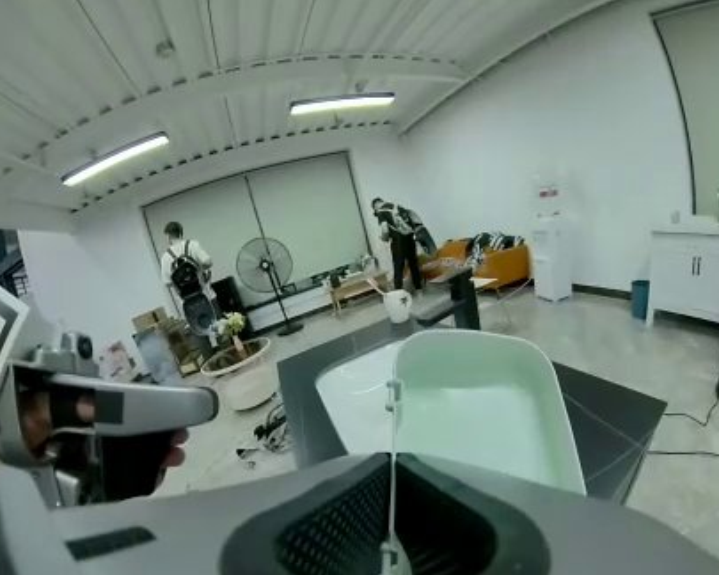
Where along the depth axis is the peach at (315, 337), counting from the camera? no peach in view
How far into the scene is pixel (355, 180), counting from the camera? 463 centimeters
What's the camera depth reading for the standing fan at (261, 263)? 395 centimeters
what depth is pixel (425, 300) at 365 centimeters
